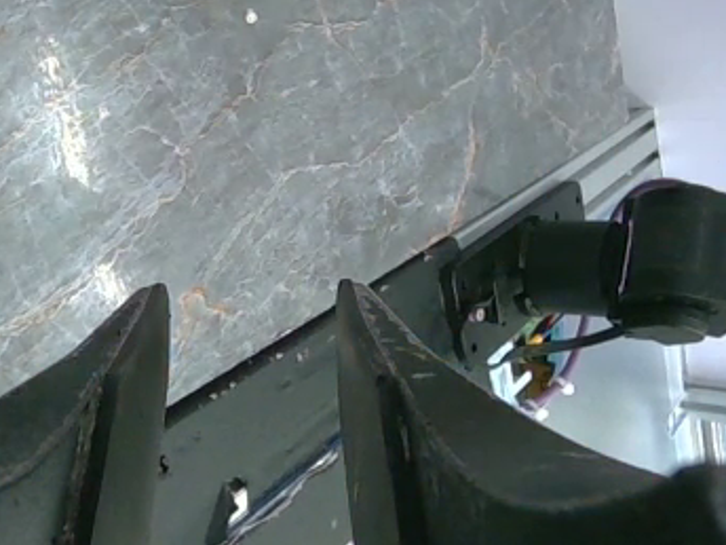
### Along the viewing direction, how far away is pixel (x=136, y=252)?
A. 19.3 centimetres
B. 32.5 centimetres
B. 32.5 centimetres

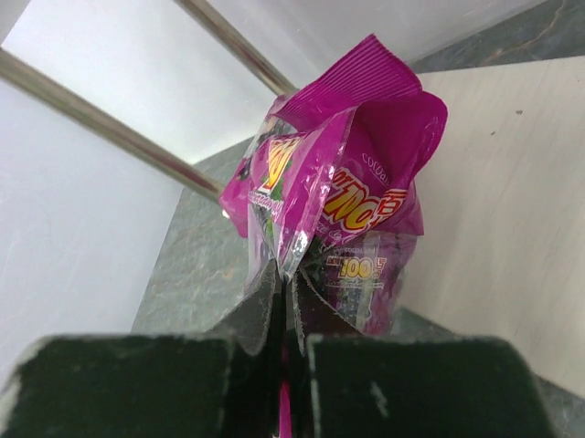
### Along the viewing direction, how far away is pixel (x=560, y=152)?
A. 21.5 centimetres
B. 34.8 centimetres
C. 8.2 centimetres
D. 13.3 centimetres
A. 21.5 centimetres

